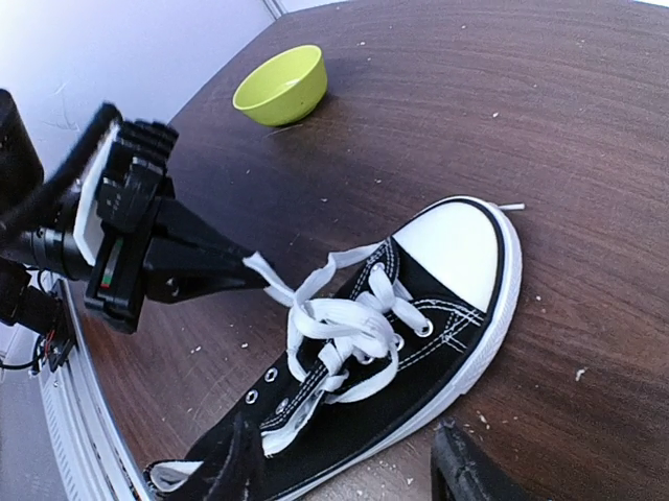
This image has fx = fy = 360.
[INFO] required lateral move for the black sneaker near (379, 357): right
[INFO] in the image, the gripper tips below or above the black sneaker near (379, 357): below
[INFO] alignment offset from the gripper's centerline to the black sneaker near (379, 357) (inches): right: 0.7; down: 1.0
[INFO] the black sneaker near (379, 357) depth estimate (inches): 6.4
